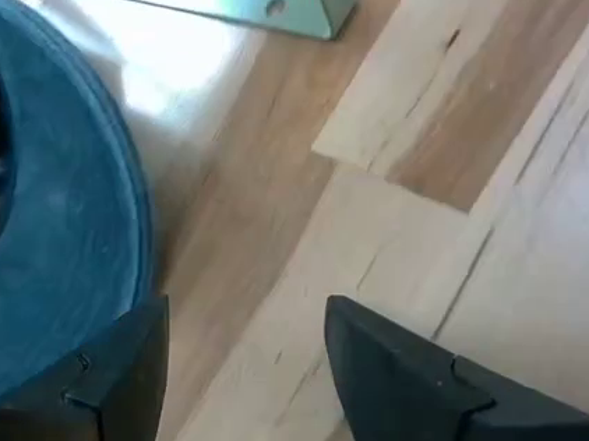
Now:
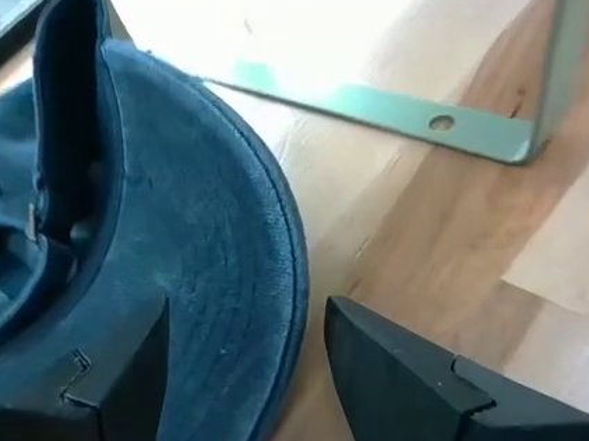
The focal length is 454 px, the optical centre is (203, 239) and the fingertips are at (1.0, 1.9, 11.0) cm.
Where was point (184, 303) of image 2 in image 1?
[75, 215]
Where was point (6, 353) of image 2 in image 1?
out of view
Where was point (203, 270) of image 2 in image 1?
[82, 188]
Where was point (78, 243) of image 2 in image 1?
out of view
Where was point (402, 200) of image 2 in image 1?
[243, 90]
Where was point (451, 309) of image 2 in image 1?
[274, 183]
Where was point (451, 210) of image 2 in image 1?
[279, 92]
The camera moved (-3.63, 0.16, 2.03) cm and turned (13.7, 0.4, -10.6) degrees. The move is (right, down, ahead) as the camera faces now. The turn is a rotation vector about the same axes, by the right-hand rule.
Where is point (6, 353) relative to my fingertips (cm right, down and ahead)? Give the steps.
Same point in image 1: out of view, so can't triangulate
Depth by eye ≈ 15.8 cm
Right of the camera = (x - centre x) × depth / focal length = (6 - 203) × 15.8 / 454 = -6.9 cm
Down from the camera = (y - centre y) × depth / focal length = (353 - 239) × 15.8 / 454 = 4.0 cm
From the fingertips = (right, down, depth) - fingertips = (-6.9, 4.0, 15.8) - (1.0, 1.9, 11.0) = (-7.9, 2.1, 4.8) cm
Is that point where the fingertips would close? no
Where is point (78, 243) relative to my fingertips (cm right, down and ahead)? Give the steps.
Same point in image 1: out of view, so can't triangulate
Depth by eye ≈ 17.3 cm
Right of the camera = (x - centre x) × depth / focal length = (78 - 203) × 17.3 / 454 = -4.8 cm
Down from the camera = (y - centre y) × depth / focal length = (243 - 239) × 17.3 / 454 = 0.2 cm
From the fingertips = (right, down, depth) - fingertips = (-4.8, 0.2, 17.3) - (1.0, 1.9, 11.0) = (-5.8, -1.7, 6.3) cm
Is that point where the fingertips would close? no
